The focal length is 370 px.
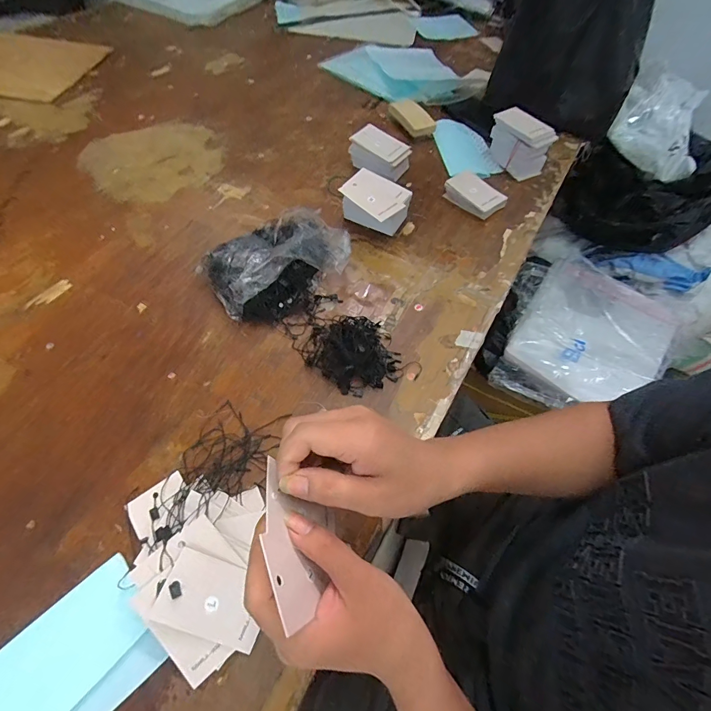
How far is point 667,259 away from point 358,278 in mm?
1023

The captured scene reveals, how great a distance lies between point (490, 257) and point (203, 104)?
24.33 inches

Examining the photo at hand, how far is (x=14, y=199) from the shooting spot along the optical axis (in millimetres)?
536

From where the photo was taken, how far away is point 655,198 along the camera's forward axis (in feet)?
3.087

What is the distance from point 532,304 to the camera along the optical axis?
3.007ft

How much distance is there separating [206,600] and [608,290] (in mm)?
1094

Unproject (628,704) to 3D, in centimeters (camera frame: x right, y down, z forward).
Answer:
(16.6, 21.3, 22.3)

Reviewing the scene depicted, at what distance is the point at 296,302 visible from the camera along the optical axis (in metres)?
0.451

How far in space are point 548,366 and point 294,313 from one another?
669 mm

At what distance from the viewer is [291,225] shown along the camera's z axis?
1.515ft

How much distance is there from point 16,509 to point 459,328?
0.479m

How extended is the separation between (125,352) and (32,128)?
513 mm

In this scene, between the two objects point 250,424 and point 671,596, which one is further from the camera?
point 250,424

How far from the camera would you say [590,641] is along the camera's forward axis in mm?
262

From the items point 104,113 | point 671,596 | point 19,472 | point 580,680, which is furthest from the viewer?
point 104,113

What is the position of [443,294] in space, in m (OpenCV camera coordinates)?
(0.114, -0.078, 0.474)

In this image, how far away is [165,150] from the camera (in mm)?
616

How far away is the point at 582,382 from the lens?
836mm

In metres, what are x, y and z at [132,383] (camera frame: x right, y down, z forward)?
(-0.243, 0.031, 0.401)

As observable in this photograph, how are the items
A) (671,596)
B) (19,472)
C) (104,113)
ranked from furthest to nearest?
(104,113) > (19,472) > (671,596)

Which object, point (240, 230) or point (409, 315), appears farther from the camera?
point (240, 230)

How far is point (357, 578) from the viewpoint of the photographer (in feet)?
0.744
